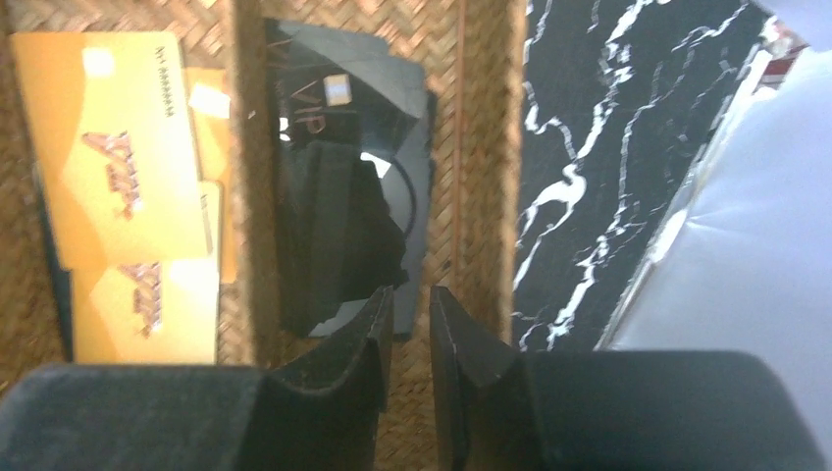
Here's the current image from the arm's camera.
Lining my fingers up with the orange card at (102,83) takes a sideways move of 11.2 centimetres left.
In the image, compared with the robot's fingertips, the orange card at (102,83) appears higher.
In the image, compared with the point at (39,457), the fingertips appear higher.
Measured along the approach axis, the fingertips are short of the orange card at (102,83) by 6.3 centimetres.
